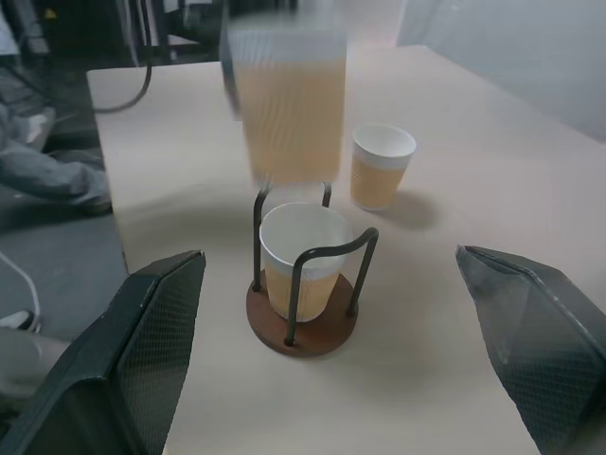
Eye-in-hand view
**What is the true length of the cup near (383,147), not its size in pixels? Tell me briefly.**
Estimated 9.8 cm.

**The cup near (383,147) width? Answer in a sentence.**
I'd put it at 5.7 cm.

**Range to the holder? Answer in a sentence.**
Its depth is about 32.2 cm.

